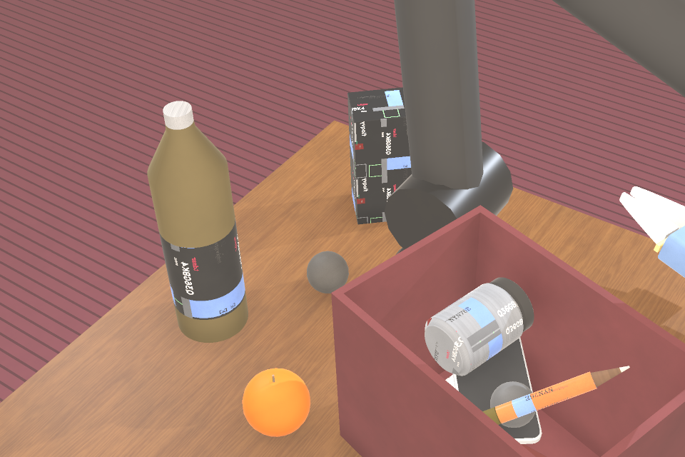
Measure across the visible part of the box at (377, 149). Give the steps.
Actual size ≈ 18.2 cm
Opposite edges: (372, 90), (385, 220)
Size in pixels = sqrt((385 - 372)^2 + (220 - 90)^2) = 131 px
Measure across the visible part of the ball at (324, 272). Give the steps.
Actual size ≈ 5.1 cm
Opposite edges: (309, 282), (344, 261)
Size in pixels = sqrt((344 - 309)^2 + (282 - 261)^2) = 41 px
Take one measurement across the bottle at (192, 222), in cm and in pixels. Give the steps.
Actual size ≈ 8.5 cm
Opposite edges: (158, 228), (234, 215)
Size in pixels = sqrt((234 - 158)^2 + (228 - 215)^2) = 77 px
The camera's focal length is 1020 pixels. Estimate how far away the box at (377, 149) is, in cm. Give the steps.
Distance = focal length * actual size / size in pixels = 1020 * 18.2 / 131 = 141.7 cm
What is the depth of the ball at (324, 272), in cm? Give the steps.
Distance = focal length * actual size / size in pixels = 1020 * 5.1 / 41 = 126.9 cm
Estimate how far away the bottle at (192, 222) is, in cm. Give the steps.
Distance = focal length * actual size / size in pixels = 1020 * 8.5 / 77 = 112.6 cm
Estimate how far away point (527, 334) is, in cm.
108.9
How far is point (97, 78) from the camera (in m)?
3.265
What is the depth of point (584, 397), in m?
1.056
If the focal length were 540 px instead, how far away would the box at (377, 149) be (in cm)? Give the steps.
Distance = focal length * actual size / size in pixels = 540 * 18.2 / 131 = 75.0 cm
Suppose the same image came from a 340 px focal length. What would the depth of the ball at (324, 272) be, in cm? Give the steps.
Distance = focal length * actual size / size in pixels = 340 * 5.1 / 41 = 42.3 cm
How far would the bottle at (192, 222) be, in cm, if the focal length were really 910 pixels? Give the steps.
Distance = focal length * actual size / size in pixels = 910 * 8.5 / 77 = 100.5 cm
